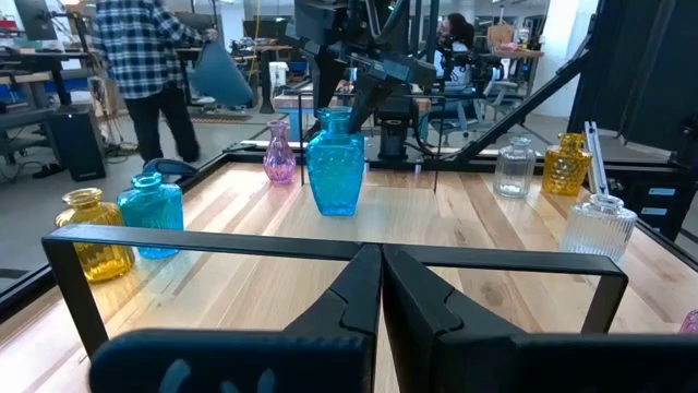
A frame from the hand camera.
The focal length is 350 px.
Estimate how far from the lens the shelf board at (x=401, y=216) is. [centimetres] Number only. 54.9
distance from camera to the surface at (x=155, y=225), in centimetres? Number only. 41.8
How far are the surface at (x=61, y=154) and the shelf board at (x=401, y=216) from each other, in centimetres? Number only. 351.8
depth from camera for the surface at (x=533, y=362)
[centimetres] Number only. 3.6
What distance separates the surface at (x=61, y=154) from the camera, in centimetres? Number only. 295.8
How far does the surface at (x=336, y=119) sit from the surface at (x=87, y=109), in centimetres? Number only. 354.6
